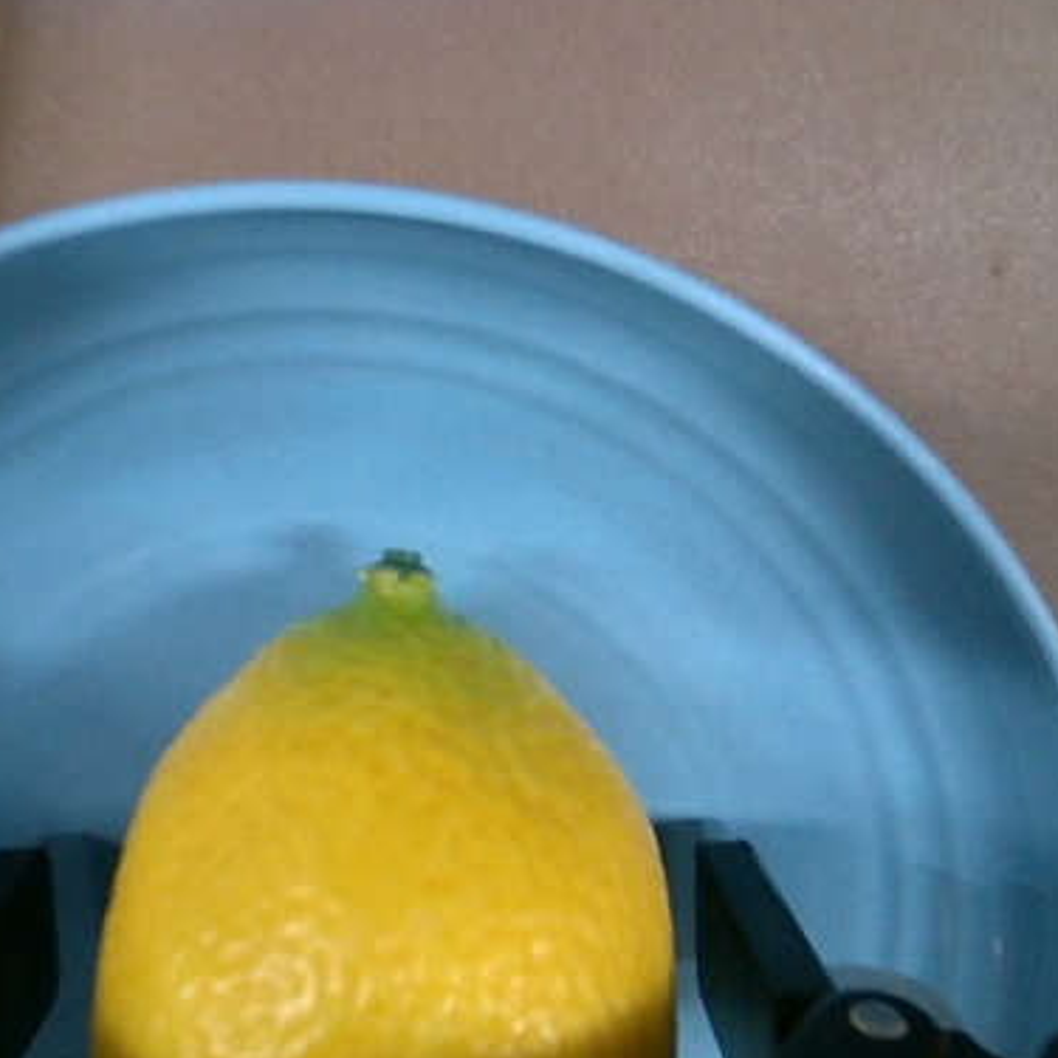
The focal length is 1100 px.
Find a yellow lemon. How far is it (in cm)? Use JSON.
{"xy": [390, 884], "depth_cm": 9.6}
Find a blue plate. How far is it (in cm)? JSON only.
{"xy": [726, 461], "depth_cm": 12.9}
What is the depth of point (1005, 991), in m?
0.136
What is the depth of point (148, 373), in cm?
13.2
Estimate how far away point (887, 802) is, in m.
0.138
